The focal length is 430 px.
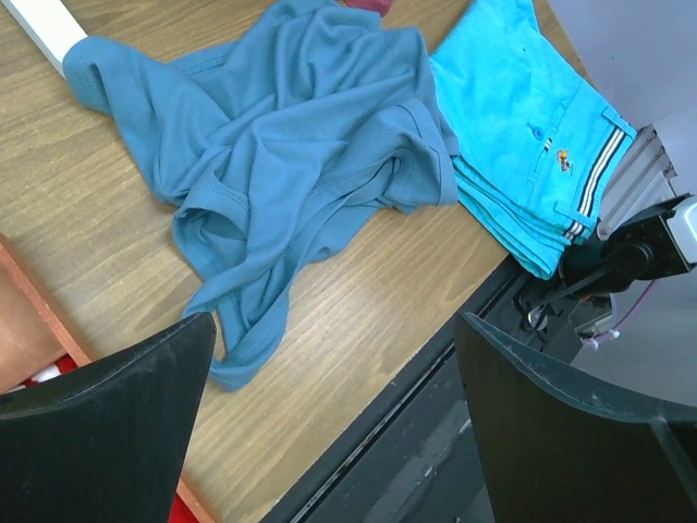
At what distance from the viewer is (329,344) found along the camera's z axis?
38.7 cm

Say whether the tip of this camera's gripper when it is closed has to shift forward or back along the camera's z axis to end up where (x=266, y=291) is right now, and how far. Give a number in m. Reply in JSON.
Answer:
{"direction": "forward", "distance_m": 0.209}

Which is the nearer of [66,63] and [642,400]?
[642,400]

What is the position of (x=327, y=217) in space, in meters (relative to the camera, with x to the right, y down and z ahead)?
(-0.021, -0.043, 0.375)

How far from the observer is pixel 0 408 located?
7.0 centimetres

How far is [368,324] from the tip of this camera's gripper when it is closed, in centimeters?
26.1

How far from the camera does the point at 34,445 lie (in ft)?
0.216

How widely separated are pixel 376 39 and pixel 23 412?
42.1cm

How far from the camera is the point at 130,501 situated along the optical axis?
93 millimetres

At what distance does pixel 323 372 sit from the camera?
381 millimetres

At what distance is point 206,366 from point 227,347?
211 mm

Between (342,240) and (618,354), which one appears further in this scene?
(618,354)

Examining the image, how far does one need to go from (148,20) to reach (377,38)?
202 millimetres

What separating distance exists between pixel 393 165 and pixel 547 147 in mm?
237

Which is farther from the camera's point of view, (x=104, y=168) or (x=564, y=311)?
(x=564, y=311)

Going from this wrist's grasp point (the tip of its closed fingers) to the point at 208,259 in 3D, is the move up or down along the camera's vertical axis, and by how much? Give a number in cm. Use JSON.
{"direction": "up", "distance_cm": 2.4}

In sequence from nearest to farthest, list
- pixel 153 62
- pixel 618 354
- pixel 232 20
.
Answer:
pixel 153 62, pixel 232 20, pixel 618 354

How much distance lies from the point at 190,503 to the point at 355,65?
1.249ft

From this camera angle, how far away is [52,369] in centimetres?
27.1

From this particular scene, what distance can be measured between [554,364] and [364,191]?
31.8 centimetres

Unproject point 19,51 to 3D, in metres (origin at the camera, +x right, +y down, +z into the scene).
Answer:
(-0.244, -0.158, 0.311)

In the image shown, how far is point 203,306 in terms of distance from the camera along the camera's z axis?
0.313 meters

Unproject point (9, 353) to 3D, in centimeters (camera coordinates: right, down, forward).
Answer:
(-22.8, 5.8, 28.1)

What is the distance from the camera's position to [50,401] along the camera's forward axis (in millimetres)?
74

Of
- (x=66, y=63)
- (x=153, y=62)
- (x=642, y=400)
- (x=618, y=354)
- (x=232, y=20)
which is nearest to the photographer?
(x=642, y=400)

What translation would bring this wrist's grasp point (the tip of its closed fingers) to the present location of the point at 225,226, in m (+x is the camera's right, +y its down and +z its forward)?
(-0.093, -0.051, 0.188)

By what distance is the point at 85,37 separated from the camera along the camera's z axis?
1.016 ft
